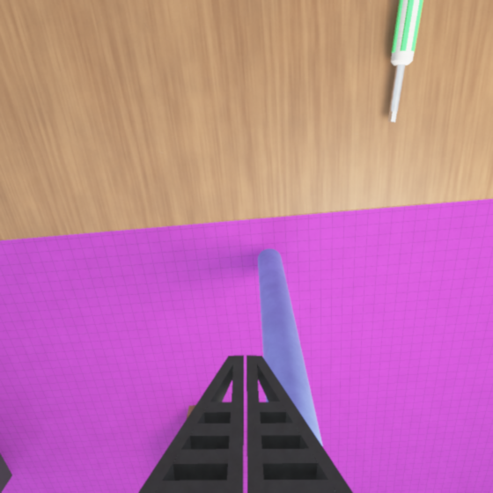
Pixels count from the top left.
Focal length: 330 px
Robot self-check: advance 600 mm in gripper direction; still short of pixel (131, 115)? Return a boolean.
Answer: False
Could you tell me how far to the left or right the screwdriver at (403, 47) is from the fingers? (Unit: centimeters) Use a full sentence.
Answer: Centering the tool tip on the screwdriver at (403, 47) calls for a sideways translation of 14.6 cm to the right.
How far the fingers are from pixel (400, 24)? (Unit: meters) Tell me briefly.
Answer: Pixel (400, 24) lies roughly 0.339 m from the fingertips.
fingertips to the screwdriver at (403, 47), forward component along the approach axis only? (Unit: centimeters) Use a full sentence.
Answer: Along the gripper's pointing direction, the screwdriver at (403, 47) lies ahead of the fingertips by 26.6 cm.
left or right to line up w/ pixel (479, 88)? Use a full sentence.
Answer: The lateral correction needed for pixel (479, 88) is to the right.
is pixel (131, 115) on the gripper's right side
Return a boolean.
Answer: False
